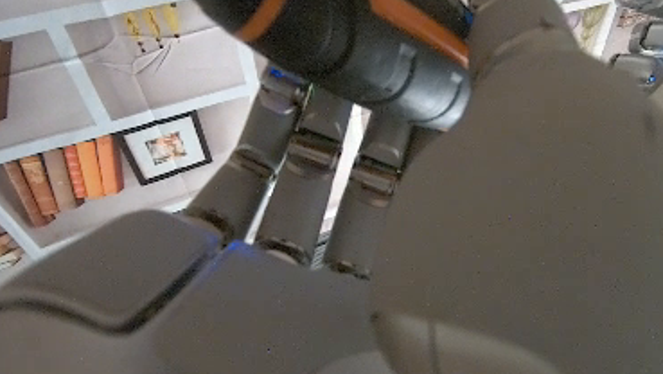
(1) depth from camera for point x=51, y=105
[mm]
Solution: 494
(2) Which one is closer up, point x=187, y=123 or point x=624, y=211?
Solution: point x=624, y=211
(3) What distance separates point x=13, y=189 from the camera? [mm]
Solution: 541
